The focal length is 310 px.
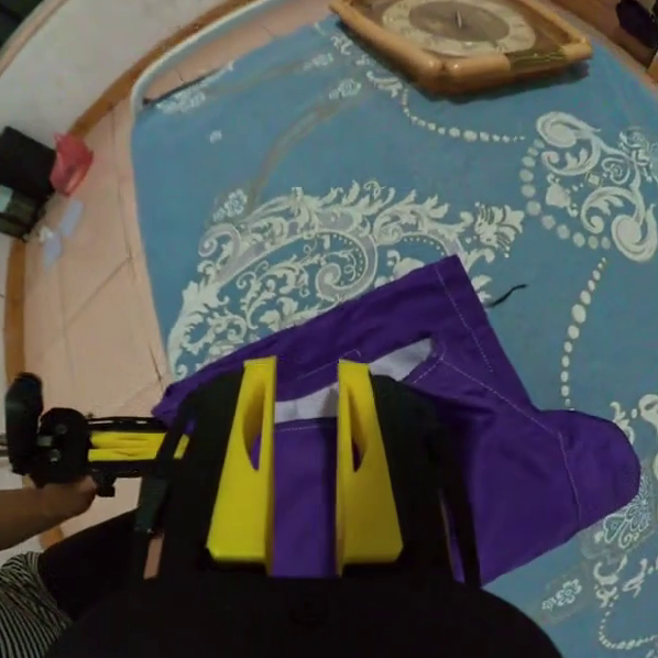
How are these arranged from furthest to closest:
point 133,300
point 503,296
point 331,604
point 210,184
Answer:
point 133,300 → point 210,184 → point 503,296 → point 331,604

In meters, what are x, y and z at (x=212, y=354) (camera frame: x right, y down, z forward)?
(-0.154, 0.032, 0.391)

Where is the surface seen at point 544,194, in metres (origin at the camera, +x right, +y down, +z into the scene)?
(0.266, -0.174, 0.319)

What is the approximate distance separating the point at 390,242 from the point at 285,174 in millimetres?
189

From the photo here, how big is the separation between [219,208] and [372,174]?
230mm

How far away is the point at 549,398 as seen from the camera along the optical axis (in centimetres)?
27.8

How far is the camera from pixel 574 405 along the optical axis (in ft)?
0.881

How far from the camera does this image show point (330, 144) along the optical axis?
0.411 metres

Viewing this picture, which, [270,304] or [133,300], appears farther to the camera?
[133,300]

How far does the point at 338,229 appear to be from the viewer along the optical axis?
1.248 feet

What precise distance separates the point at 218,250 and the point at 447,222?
30.7 centimetres

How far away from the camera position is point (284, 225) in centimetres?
40.3

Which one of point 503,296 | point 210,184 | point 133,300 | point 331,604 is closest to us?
point 331,604

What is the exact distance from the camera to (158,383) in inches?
52.47

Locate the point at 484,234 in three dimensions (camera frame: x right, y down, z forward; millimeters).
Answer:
(180, -112, 331)

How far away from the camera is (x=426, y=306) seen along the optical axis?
310 mm

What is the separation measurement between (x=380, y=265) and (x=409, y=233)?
0.053 metres

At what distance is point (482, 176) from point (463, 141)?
62mm

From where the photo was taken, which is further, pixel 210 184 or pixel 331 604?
pixel 210 184

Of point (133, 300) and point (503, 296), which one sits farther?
point (133, 300)

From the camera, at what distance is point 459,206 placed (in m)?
0.345

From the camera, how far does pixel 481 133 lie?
354 mm

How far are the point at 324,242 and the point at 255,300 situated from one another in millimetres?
113
